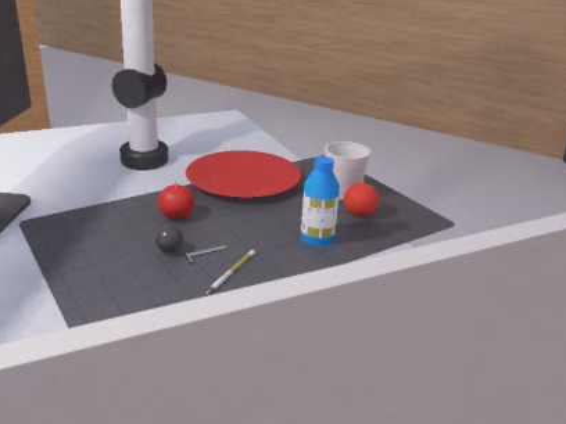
Which is at less depth: the spot at (x=151, y=158) or the bottle seen at (x=321, y=204)?
the bottle seen at (x=321, y=204)

What's the length of the vector from the bottle seen at (x=321, y=204) to the cup seen at (x=348, y=166)?
roughly 17.5 cm

Given the ball seen at (x=168, y=239) and the cup seen at (x=348, y=166), return the one farther from the camera.
the cup

I want to know how far the spot at (x=365, y=200) is from the camera.
roughly 98.6 cm

